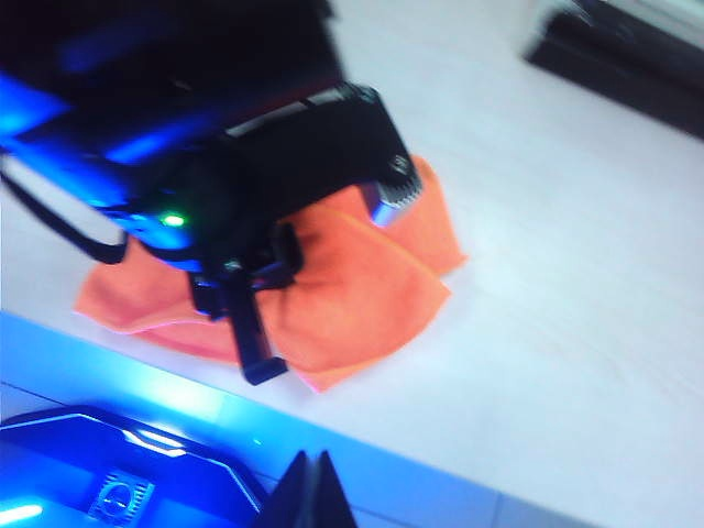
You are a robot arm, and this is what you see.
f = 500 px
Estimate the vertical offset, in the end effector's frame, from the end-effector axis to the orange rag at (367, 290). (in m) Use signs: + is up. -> -0.101
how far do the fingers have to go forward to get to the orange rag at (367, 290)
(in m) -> 0.201
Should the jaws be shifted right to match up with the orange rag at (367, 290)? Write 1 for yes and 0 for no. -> 1
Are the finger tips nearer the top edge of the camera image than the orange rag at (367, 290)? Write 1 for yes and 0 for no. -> 0
